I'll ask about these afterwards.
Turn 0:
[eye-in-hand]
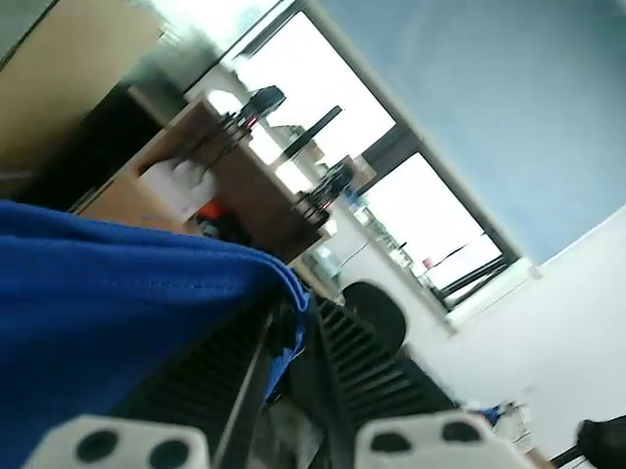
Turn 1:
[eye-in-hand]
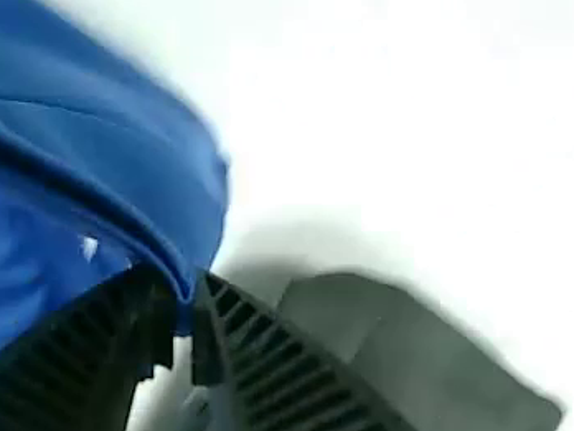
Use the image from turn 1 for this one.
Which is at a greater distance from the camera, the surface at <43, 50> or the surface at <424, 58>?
the surface at <424, 58>
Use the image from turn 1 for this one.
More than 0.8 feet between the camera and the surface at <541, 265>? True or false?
true
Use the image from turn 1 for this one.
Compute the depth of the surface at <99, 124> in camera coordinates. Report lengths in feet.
0.9 feet
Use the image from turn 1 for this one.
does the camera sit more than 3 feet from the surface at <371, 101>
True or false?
false
